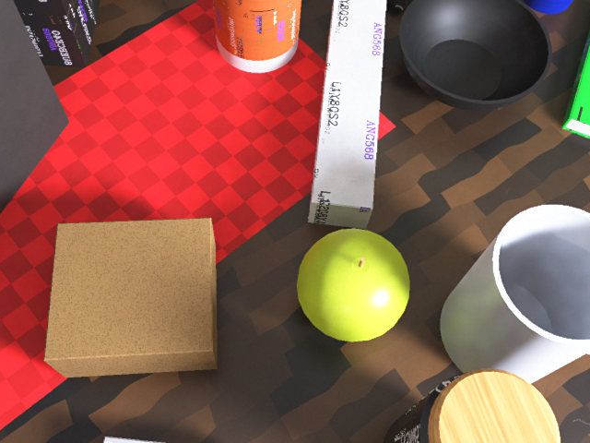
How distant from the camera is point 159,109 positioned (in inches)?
20.48

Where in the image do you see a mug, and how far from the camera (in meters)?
[552, 291], 0.441 meters

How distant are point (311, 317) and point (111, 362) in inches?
4.96

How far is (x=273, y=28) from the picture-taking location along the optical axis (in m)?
0.496

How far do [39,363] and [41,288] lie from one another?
5.2 cm

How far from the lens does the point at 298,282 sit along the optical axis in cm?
42.1

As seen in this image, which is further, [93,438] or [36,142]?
[36,142]

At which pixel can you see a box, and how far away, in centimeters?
(133, 297), 40.1 centimeters

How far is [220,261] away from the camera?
1.533 ft

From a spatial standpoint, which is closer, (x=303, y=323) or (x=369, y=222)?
(x=303, y=323)

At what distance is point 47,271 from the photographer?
1.500 feet

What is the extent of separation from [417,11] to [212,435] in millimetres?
367

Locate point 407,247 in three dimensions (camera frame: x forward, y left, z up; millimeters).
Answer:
(479, -83, -19)

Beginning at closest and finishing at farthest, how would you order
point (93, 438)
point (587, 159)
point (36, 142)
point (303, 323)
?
point (93, 438), point (303, 323), point (36, 142), point (587, 159)

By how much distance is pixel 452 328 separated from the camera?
16.79 inches

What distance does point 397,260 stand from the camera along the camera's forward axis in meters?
0.410

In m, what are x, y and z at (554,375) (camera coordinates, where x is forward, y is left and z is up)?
(0.443, -0.178, -0.105)

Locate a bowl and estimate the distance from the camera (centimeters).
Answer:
(475, 51), 55.7 centimeters

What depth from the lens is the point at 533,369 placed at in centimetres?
38.5

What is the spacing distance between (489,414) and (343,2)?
362mm
